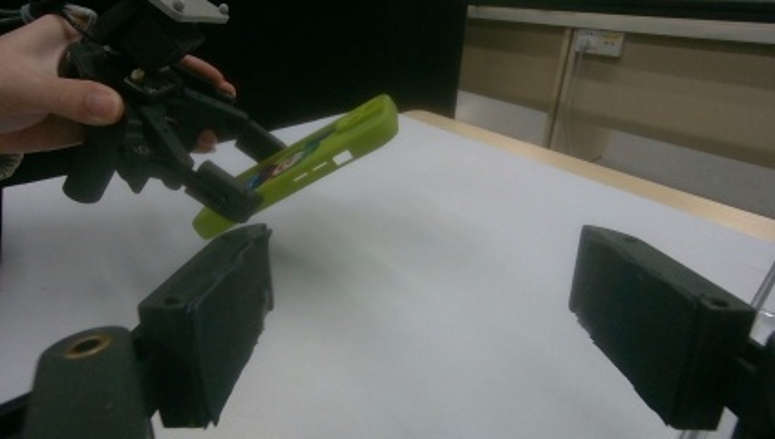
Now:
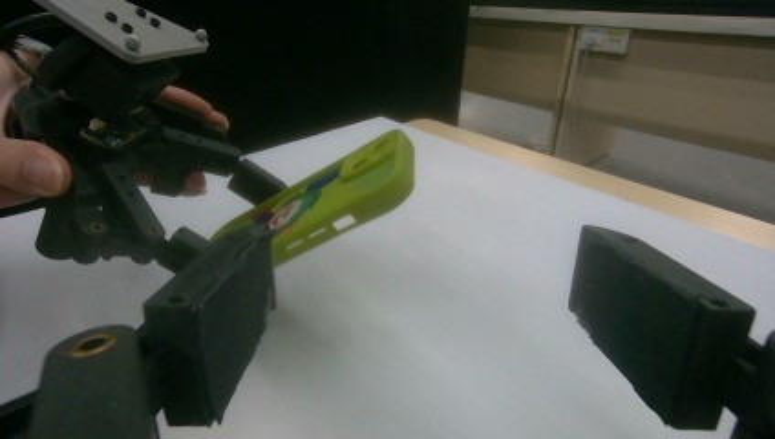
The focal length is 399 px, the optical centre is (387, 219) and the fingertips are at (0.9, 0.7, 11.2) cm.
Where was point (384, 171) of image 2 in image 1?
[374, 119]
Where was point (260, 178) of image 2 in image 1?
[264, 137]
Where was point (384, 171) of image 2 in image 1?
[374, 119]
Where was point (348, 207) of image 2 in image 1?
[345, 145]
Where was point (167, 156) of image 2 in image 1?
[186, 112]
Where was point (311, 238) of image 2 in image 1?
[315, 171]
